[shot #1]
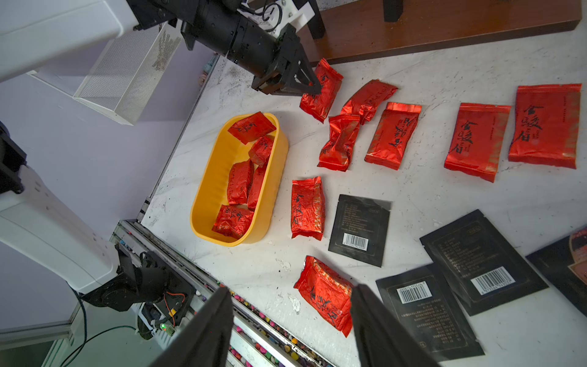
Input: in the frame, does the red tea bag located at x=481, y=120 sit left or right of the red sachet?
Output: right
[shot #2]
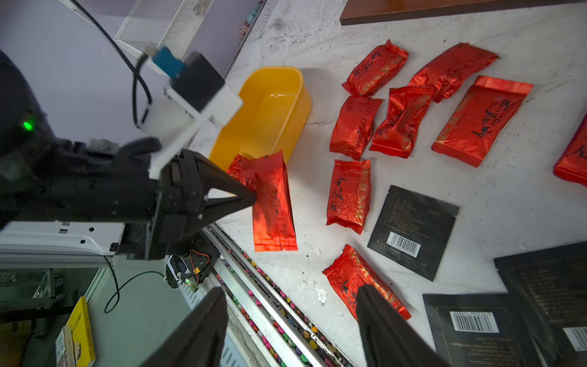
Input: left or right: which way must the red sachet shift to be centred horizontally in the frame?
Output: left
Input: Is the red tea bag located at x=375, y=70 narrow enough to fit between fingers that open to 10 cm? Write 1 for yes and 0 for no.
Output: 1
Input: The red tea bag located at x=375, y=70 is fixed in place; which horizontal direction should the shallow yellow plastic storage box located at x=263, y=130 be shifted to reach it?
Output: right
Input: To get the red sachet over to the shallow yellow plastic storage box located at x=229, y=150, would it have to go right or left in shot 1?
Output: left
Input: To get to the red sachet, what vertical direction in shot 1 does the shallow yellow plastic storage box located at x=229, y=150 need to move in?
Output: down
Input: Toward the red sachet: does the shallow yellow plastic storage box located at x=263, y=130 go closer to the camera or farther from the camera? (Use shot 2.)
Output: closer
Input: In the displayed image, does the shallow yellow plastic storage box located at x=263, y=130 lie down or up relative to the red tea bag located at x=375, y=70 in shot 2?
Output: down
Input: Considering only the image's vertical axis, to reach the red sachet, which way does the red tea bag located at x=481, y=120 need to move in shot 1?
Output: down
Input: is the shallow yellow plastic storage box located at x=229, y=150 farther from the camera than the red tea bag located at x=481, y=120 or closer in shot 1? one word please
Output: farther
